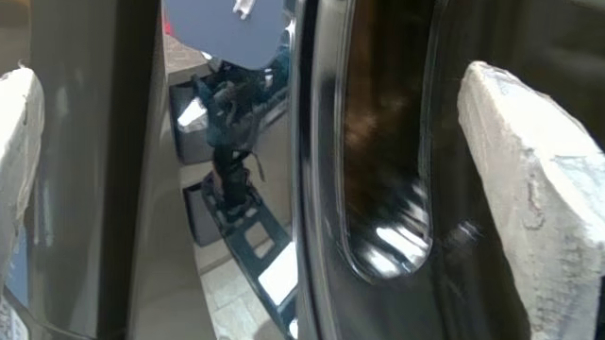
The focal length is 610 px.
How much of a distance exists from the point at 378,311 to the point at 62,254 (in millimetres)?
277

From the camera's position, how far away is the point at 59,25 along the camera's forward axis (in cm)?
33.9

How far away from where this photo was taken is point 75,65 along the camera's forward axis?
1.155ft

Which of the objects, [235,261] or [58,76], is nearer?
[235,261]

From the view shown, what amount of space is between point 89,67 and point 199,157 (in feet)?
0.46

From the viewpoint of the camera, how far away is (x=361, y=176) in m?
0.24

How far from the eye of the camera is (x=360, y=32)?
210mm

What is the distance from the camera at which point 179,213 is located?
0.917 ft

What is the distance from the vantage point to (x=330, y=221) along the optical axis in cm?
24.4

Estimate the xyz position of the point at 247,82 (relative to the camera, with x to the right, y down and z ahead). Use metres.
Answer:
(-0.021, -0.033, 0.230)

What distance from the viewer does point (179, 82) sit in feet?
0.81

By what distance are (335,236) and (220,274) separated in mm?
61

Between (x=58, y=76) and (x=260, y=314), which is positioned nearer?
(x=260, y=314)

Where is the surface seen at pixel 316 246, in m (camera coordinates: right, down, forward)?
(0.004, 0.029, 0.247)

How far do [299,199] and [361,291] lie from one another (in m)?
0.04

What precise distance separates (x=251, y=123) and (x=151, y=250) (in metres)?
0.11

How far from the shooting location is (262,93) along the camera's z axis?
22.9 cm

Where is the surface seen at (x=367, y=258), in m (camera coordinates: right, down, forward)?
(0.023, 0.033, 0.247)

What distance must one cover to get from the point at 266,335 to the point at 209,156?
8.0 cm

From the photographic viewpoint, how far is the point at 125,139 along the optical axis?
384 millimetres
